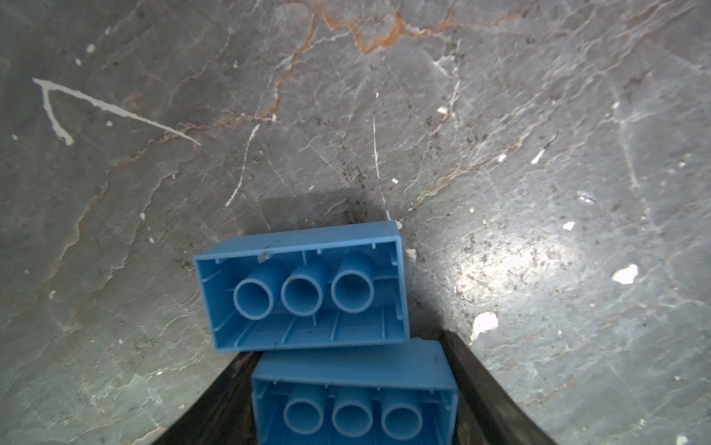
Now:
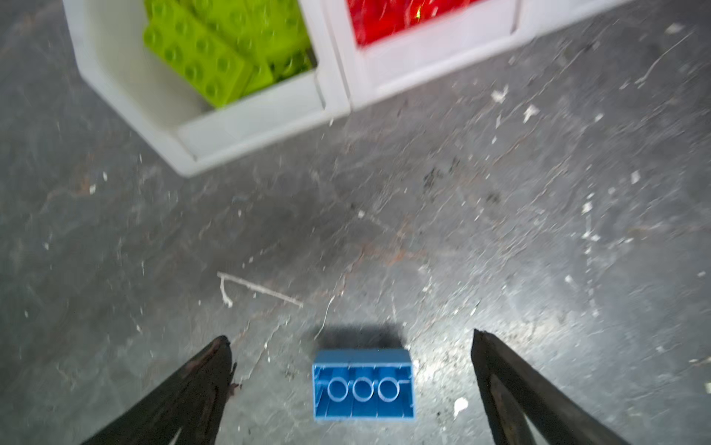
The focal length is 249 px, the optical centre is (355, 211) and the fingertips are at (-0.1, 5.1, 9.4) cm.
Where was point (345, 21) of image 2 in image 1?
out of view
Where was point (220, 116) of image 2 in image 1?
out of view
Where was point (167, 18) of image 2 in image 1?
out of view
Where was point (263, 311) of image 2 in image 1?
[129, 154]
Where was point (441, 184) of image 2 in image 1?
out of view
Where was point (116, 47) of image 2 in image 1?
out of view
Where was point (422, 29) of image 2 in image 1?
out of view
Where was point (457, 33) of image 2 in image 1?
out of view
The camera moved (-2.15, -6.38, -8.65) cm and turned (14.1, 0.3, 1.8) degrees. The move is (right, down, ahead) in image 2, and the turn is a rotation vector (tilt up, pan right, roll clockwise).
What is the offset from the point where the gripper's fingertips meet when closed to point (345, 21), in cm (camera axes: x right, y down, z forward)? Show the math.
In image 1: out of view, so can't triangulate
Depth by eye ≈ 12.6 cm
Right of the camera ≈ -0.5 cm
Down from the camera ≈ -9.0 cm
Offset = (right, down, depth) - fingertips = (-0.5, -9.0, 12.6) - (-0.1, 5.1, 9.4) = (-0.4, -14.1, 3.2) cm
Would closing now pinch that exact spot? no
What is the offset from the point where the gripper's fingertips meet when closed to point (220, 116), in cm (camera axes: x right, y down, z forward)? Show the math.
In image 1: out of view, so can't triangulate
Depth by eye ≈ 14.9 cm
Right of the camera ≈ -8.1 cm
Down from the camera ≈ -5.3 cm
Offset = (right, down, depth) - fingertips = (-8.1, -5.3, 14.9) - (-0.1, 5.1, 9.4) = (-8.0, -10.4, 5.5) cm
Would closing now pinch that exact spot? no
